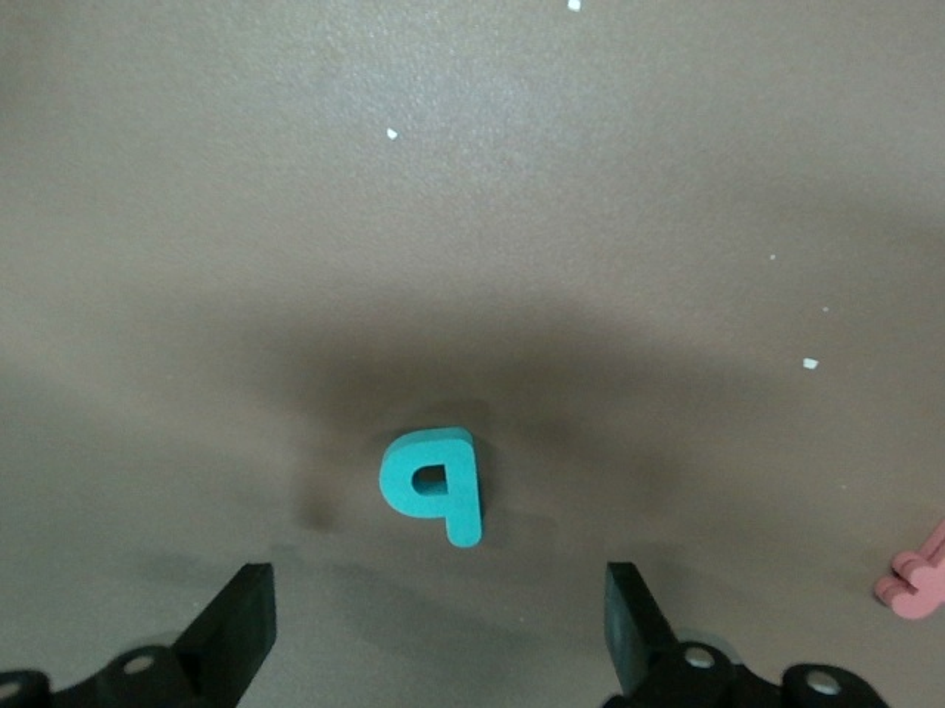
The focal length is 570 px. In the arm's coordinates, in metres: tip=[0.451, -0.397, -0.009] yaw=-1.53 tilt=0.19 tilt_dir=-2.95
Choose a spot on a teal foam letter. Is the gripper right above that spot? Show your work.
Teal foam letter: pixel (451, 500)
Where the gripper would land: (441, 576)
Error right in the image ≈ 0.004 m
Error up in the image ≈ 0.029 m
Image right, in the arm's axes = (cos(yaw), sin(yaw)) = (cos(-1.53), sin(-1.53)) = (0.041, -0.999)
Image up, in the arm's axes = (-sin(yaw), cos(yaw)) = (0.999, 0.041)
Move = error right × image right + error up × image up = 0.004 × (0.041, -0.999) + 0.029 × (0.999, 0.041) = (0.029, -0.003) m
Goal = tip + move = (0.451, -0.397) + (0.029, -0.003) = (0.480, -0.400) m
Distance to move = √(0.029² + (-0.003)²) = 0.029 m
Lined up (within 0.02 m)? 0.029 ≥ 0.02, so no
